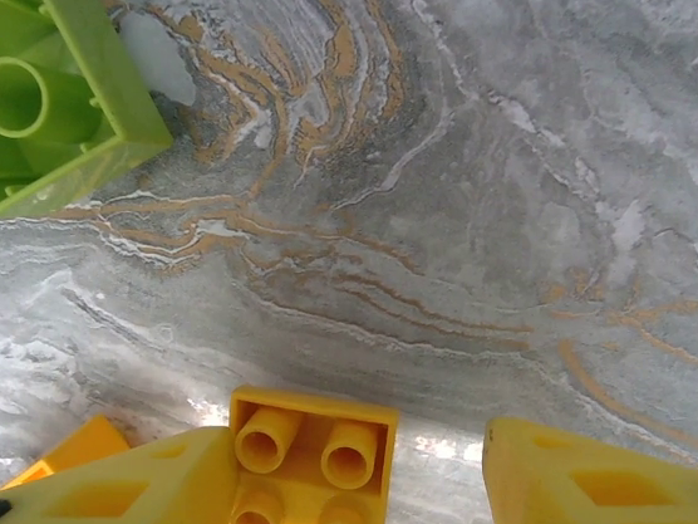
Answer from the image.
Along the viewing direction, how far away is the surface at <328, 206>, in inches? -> 4.0 inches
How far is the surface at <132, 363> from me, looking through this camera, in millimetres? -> 113 millimetres
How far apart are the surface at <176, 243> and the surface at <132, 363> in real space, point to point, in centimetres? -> 3.1 centimetres
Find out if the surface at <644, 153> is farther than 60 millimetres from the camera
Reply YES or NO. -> YES
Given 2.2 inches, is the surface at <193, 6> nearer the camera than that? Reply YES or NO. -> NO
